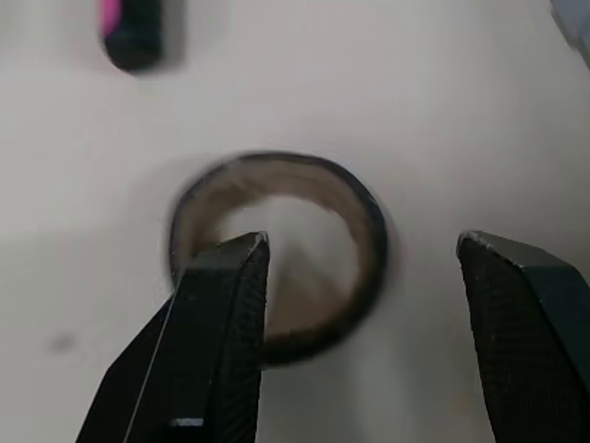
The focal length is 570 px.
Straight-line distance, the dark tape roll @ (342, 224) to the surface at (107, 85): 2.5in.
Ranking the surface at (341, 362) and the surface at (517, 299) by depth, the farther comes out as the surface at (341, 362).
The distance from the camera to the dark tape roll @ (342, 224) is 4.6in.
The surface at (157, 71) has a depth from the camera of 5.2in.
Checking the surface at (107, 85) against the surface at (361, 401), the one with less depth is the surface at (361, 401).
